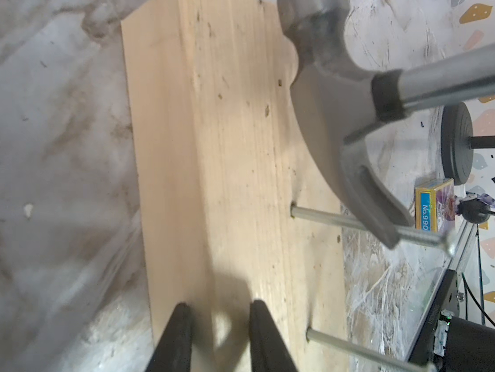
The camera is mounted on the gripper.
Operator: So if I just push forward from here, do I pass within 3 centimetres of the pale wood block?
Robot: no
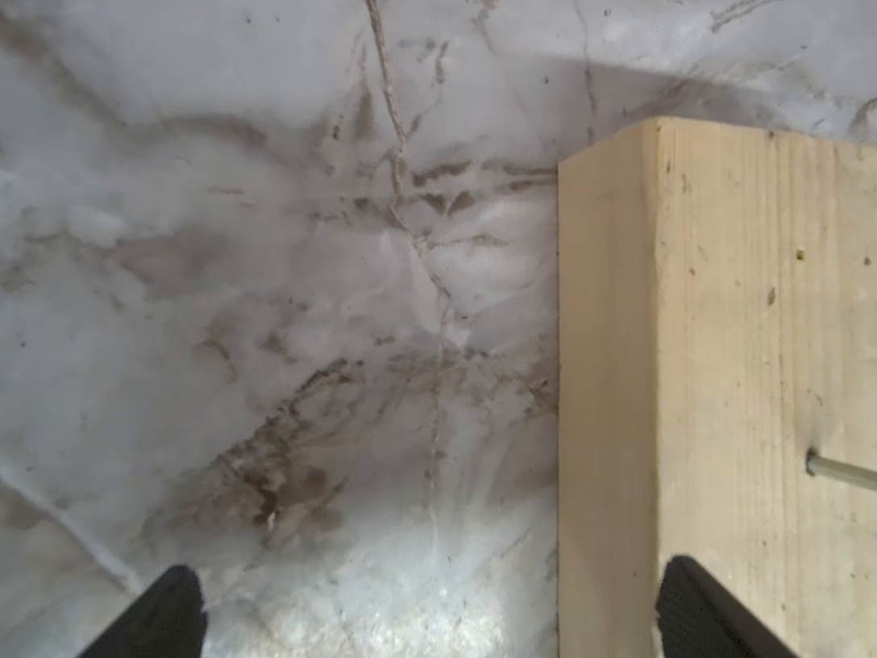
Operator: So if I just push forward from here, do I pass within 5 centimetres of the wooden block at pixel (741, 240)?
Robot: no
